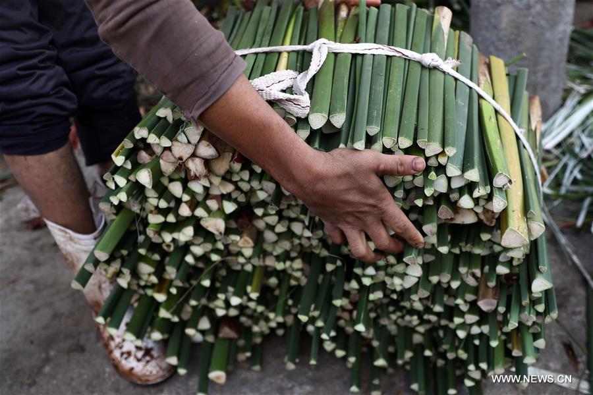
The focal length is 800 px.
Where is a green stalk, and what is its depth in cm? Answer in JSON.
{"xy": [511, 156], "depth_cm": 104.0}
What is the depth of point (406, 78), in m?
1.053
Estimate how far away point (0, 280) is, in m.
1.438
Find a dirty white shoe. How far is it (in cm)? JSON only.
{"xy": [96, 295], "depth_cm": 122.9}
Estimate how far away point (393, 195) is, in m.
1.018
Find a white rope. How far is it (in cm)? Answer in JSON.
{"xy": [319, 54], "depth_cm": 104.6}
